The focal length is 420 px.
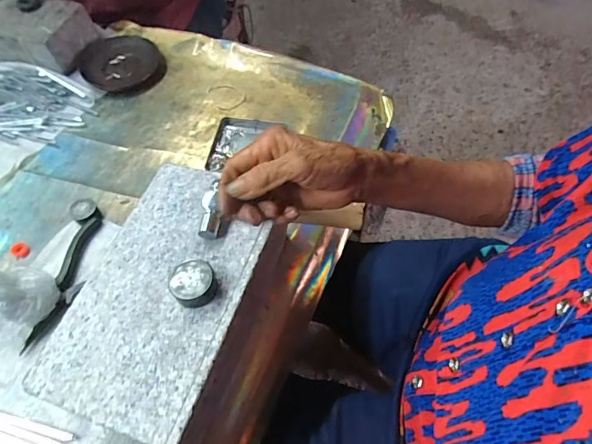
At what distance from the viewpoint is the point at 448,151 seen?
1.24m

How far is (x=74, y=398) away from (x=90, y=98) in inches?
18.28

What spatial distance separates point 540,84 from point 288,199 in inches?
54.64

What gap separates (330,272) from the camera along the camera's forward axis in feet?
1.66

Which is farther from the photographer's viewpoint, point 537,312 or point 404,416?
point 404,416

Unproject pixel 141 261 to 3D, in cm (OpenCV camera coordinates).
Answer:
(-14.4, 3.7, 38.7)

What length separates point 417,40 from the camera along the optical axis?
4.895 feet

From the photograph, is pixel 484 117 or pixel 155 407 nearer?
pixel 155 407

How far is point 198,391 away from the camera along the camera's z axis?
324 millimetres

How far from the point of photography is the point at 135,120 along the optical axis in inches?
23.60

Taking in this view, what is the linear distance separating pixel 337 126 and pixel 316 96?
0.07 meters

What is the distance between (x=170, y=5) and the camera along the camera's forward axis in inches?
33.63

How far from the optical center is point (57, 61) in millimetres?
651

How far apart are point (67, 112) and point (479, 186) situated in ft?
1.90

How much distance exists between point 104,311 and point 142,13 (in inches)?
29.34

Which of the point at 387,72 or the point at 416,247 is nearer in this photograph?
the point at 416,247

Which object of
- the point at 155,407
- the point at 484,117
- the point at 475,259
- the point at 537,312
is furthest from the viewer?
the point at 484,117

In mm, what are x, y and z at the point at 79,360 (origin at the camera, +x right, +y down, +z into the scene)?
(-178, 113, 341)

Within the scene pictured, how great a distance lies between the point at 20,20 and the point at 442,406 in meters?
0.79

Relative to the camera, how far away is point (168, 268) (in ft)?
1.25

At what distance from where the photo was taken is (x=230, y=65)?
2.098 ft

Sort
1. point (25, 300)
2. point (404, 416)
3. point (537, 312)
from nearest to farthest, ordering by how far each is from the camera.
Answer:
point (537, 312)
point (404, 416)
point (25, 300)

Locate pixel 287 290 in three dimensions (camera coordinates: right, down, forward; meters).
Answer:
(-0.009, 0.077, 0.463)
